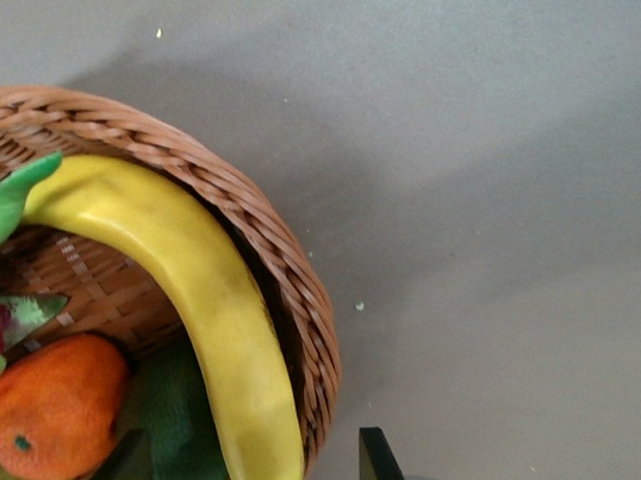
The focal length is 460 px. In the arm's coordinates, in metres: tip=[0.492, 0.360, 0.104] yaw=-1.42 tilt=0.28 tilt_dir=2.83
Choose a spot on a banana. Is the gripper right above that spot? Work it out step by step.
Banana: pixel (199, 299)
Spot straight below the gripper: (266, 402)
Offset right in the picture ≈ -0.027 m
Offset up in the picture ≈ 0.040 m
Picture right, in the arm's axes = (cos(yaw), sin(yaw)) = (cos(-1.42), sin(-1.42)) = (0.150, -0.989)
Picture up, in the arm's axes = (-sin(yaw), cos(yaw)) = (0.989, 0.150)
Move = offset right × picture right + offset up × picture up = -0.027 × (0.150, -0.989) + 0.040 × (0.989, 0.150) = (0.036, 0.033) m
New position = tip + move = (0.492, 0.360) + (0.036, 0.033) = (0.528, 0.393) m
Length of the move = √(0.036² + 0.033²) = 0.049 m
Lined up (within 0.02 m)? 0.049 ≥ 0.02, so no
